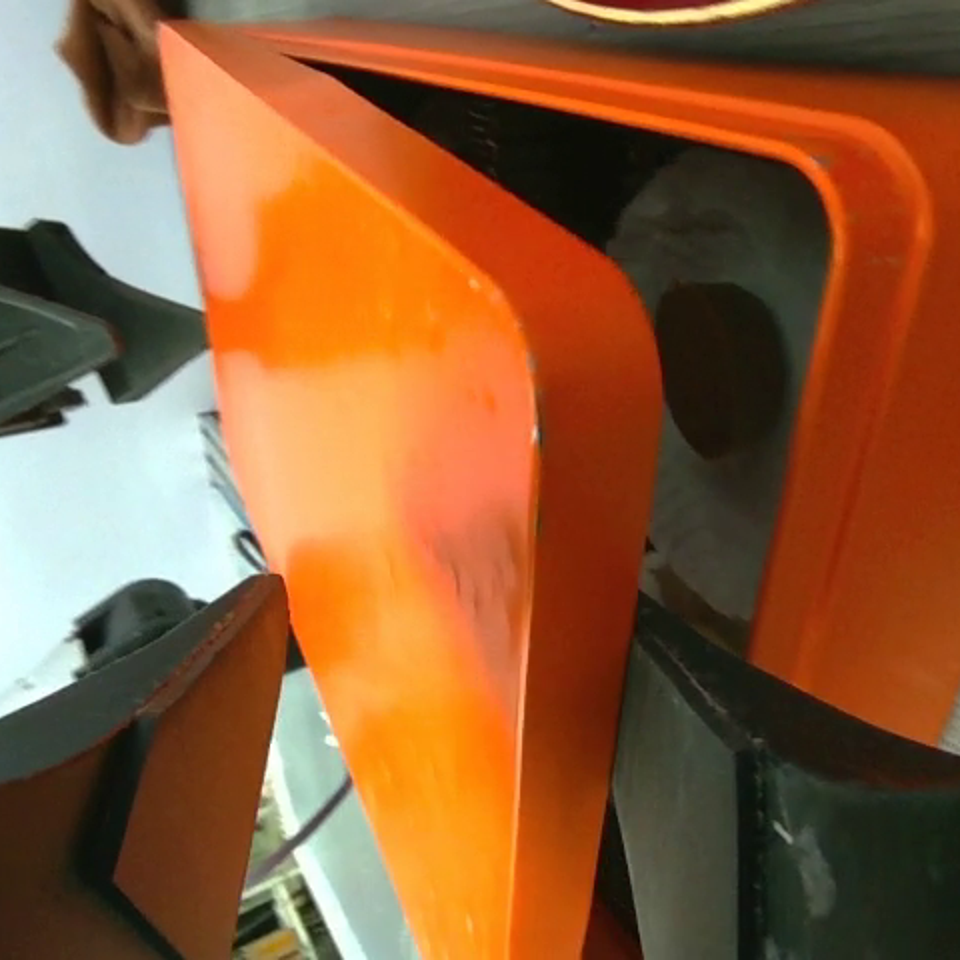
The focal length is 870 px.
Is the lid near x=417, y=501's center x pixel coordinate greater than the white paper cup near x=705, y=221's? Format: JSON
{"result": "no"}
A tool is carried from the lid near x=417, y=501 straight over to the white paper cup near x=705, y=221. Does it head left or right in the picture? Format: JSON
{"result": "right"}
